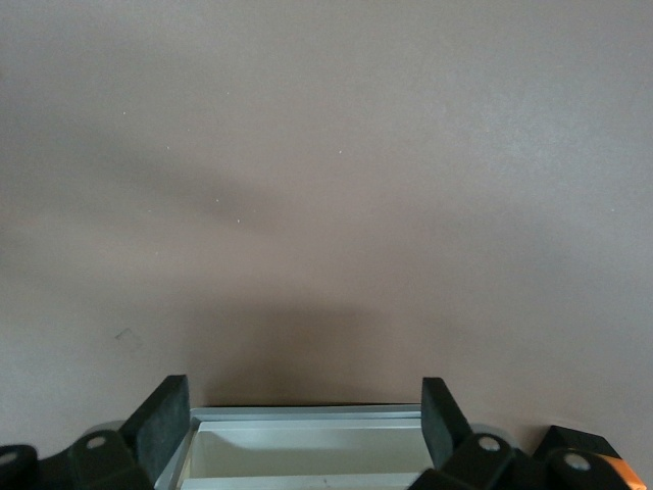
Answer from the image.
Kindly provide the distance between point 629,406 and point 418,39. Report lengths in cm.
46.3 centimeters

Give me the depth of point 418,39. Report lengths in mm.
309 millimeters

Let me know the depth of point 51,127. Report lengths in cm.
32.6 centimeters

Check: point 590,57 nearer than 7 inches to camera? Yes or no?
No

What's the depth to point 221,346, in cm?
40.7 centimeters

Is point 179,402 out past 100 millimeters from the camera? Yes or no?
Yes

